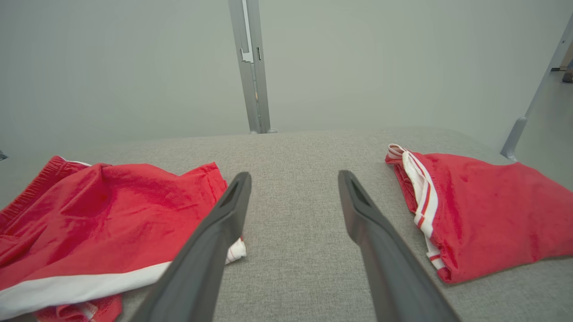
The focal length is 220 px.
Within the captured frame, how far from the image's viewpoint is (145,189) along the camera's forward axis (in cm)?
25.9

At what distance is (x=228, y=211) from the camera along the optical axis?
0.272 feet

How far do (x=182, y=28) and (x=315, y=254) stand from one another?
0.676m

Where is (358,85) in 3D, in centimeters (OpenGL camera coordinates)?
(22.2, 23.8, -68.8)

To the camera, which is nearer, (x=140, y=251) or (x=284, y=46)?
(x=140, y=251)

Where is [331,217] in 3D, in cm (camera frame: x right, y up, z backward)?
(4.8, -6.1, -24.1)

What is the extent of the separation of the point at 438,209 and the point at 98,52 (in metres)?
0.890

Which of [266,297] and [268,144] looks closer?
[266,297]

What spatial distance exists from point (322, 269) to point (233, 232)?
14.0cm

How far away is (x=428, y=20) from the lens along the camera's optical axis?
23.42 inches

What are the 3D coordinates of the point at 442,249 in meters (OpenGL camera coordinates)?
(0.131, -0.075, -0.185)

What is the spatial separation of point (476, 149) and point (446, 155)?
4.98 inches

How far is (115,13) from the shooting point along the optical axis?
0.571 meters

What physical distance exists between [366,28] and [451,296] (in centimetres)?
65.5

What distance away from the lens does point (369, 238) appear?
0.240ft

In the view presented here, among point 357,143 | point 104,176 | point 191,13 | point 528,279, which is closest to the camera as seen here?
point 528,279

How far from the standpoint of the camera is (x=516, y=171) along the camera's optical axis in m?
0.244

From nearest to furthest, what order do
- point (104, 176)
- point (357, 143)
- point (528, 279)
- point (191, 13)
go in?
point (528, 279) < point (104, 176) < point (357, 143) < point (191, 13)

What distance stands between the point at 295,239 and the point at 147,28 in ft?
2.304

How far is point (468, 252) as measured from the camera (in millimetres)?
181

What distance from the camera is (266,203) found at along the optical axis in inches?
10.34

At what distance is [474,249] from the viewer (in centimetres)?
18.2

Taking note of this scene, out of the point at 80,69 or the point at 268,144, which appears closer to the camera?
the point at 268,144
